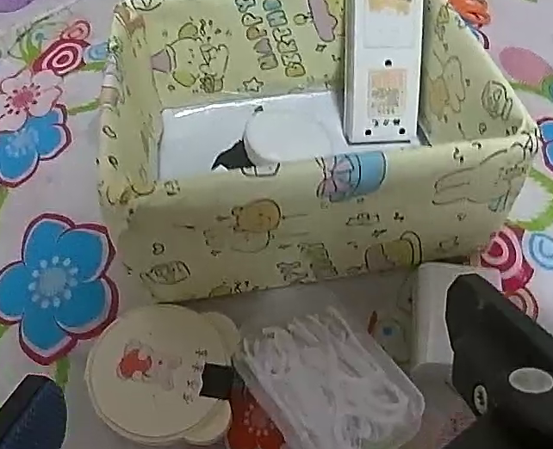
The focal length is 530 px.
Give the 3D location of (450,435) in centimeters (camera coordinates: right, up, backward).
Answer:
(8.7, -10.5, -23.8)

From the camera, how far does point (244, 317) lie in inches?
10.83

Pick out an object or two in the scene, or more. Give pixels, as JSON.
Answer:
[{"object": "round cream mirror", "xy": [154, 374]}]

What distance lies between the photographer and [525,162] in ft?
0.74

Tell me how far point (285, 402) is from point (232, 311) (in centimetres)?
6.3

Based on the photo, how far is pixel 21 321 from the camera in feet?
0.89

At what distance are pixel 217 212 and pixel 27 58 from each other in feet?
1.04

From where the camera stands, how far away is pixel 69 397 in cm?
24.8

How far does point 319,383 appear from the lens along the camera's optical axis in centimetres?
23.7

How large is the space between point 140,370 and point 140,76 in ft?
0.54

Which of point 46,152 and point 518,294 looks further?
point 46,152

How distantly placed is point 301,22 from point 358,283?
0.16m

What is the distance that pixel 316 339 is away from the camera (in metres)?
0.25

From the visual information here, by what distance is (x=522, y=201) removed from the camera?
0.32m

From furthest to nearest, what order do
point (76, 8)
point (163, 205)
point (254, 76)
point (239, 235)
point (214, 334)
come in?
point (76, 8) → point (254, 76) → point (214, 334) → point (239, 235) → point (163, 205)

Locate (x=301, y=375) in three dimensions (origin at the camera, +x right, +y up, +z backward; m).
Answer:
(0.012, -0.070, -0.239)

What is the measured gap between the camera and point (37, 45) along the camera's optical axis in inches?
16.66

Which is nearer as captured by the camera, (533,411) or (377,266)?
(533,411)
